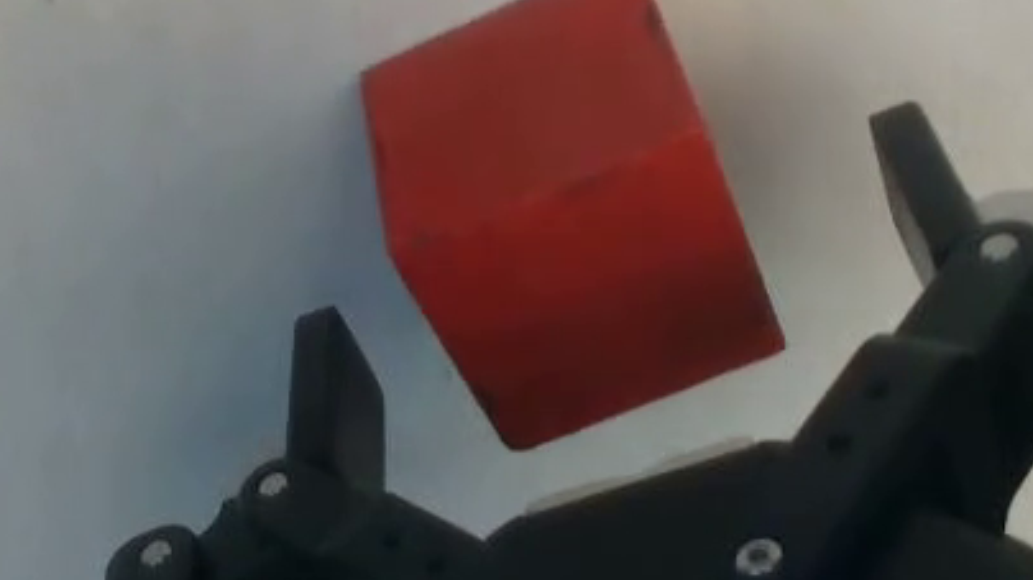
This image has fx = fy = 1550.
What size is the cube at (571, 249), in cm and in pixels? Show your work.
True span ≈ 6.8 cm
Edge pixels: (481, 18), (633, 408)
Apparent span = √((633 - 481)² + (408 - 18)²) = 419 px
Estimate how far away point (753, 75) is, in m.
0.269
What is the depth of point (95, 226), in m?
0.274
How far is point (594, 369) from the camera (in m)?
0.243
